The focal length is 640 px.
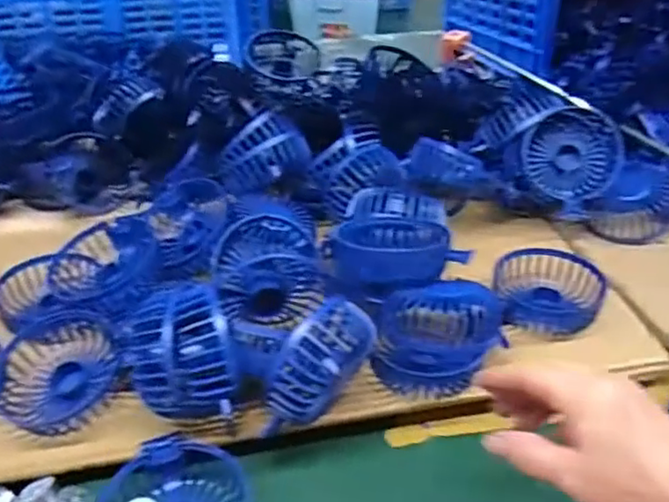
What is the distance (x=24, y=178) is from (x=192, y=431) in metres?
0.427

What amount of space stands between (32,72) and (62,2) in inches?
11.03

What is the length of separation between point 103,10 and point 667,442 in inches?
45.38

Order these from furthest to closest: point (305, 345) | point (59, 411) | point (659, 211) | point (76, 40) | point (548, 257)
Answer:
point (76, 40)
point (659, 211)
point (548, 257)
point (59, 411)
point (305, 345)

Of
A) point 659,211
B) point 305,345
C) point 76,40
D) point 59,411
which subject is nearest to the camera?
point 305,345

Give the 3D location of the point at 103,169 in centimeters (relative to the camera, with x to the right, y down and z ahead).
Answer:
(-25.7, -9.1, 71.3)

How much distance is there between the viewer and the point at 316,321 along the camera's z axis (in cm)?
39.7

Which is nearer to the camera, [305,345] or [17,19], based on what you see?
[305,345]

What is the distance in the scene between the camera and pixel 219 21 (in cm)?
118.3

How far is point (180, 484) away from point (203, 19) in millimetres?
969

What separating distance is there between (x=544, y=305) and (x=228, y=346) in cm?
27.2

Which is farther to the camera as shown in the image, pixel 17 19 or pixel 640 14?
pixel 17 19

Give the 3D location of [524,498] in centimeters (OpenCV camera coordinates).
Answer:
(12.6, 16.5, 42.5)

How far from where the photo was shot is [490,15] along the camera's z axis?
3.416 ft

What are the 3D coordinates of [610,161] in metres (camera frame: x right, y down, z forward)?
(0.271, -0.088, 0.628)

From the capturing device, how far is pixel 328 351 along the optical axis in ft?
1.326

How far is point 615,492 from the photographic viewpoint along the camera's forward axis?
0.279 meters

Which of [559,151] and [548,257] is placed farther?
[559,151]

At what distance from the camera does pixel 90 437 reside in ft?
1.443

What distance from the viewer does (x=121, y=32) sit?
1162mm

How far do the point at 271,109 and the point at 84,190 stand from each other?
0.239m

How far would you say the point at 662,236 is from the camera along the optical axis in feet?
2.064

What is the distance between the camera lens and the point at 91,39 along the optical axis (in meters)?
1.142
